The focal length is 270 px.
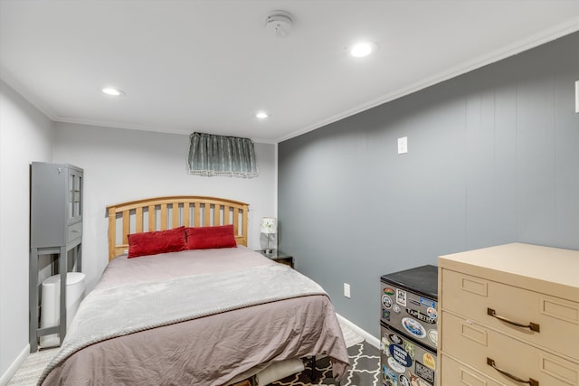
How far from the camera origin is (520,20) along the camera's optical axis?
1.35 m

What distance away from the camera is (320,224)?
322cm

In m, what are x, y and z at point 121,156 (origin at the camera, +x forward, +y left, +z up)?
(3.36, 2.10, 0.45)

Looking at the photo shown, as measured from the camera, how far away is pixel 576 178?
136cm

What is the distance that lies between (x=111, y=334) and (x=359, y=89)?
2.34 metres

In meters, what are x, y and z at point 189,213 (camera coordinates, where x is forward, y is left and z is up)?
(3.65, 1.36, -0.28)

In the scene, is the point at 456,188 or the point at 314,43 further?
the point at 456,188

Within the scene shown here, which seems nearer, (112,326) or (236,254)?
(112,326)

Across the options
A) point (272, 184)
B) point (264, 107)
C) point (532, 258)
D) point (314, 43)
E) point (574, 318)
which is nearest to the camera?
point (574, 318)

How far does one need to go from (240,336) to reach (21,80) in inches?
96.7

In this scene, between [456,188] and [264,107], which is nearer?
[456,188]

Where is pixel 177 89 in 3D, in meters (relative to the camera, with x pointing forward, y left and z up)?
(2.22, 0.92, 0.86)

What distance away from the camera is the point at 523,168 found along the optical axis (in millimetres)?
1560

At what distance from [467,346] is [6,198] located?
3004 millimetres

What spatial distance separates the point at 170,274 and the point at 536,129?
2799 mm

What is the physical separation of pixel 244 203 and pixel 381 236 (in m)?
2.17

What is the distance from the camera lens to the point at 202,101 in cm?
252

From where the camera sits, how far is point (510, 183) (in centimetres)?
161

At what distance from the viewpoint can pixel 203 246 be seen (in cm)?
333

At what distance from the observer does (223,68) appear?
1.85 metres

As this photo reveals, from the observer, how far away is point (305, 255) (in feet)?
11.5

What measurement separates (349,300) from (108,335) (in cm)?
215

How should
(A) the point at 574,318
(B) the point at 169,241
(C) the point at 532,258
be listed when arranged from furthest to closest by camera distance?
(B) the point at 169,241, (C) the point at 532,258, (A) the point at 574,318
